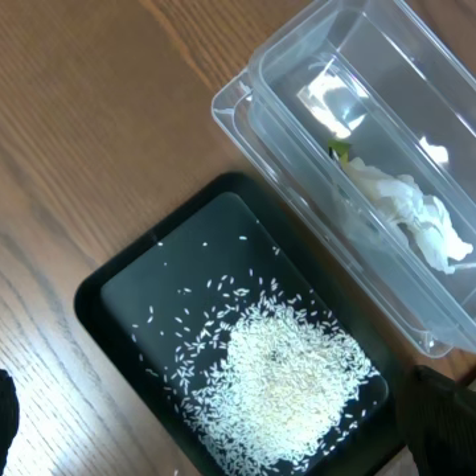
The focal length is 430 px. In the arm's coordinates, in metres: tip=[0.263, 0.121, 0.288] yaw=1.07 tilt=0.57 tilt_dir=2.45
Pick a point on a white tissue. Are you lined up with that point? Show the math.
White tissue: pixel (410, 209)
Going straight down, the gripper lands at: (162, 311)
Offset right in the image ≈ 0.203 m
Offset up in the image ≈ 0.089 m
Image right, in the arm's axes = (cos(yaw), sin(yaw)) = (cos(1.07), sin(1.07)) = (0.480, 0.877)
Image up, in the arm's axes = (-sin(yaw), cos(yaw)) = (-0.877, 0.480)
Move = offset right × image right + offset up × image up = 0.203 × (0.480, 0.877) + 0.089 × (-0.877, 0.480) = (0.019, 0.221) m
Goal = tip + move = (0.263, 0.121) + (0.019, 0.221) = (0.282, 0.342) m
Length of the move = √(0.019² + 0.221²) = 0.222 m
Lined up (within 0.02 m)? 0.222 ≥ 0.02, so no
